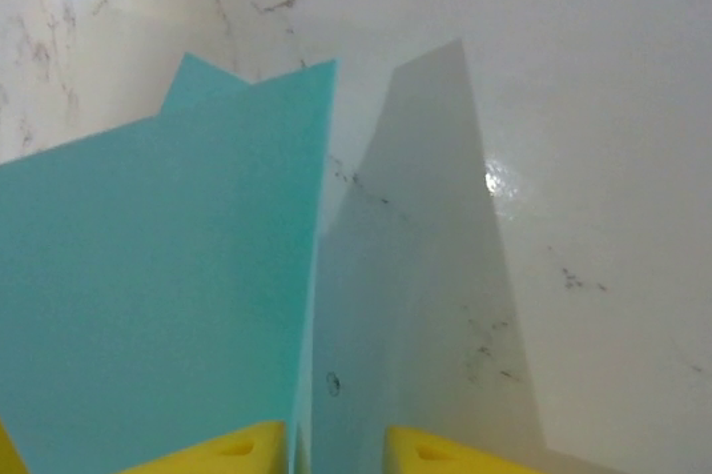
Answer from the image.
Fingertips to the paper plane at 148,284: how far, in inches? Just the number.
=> 1.9
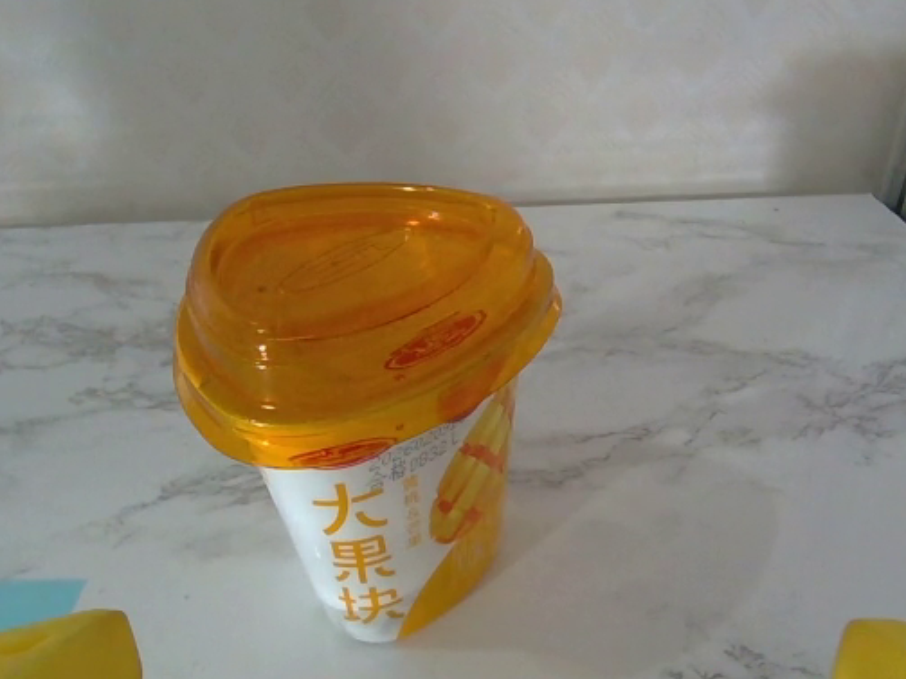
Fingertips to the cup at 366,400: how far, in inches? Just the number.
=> 2.6
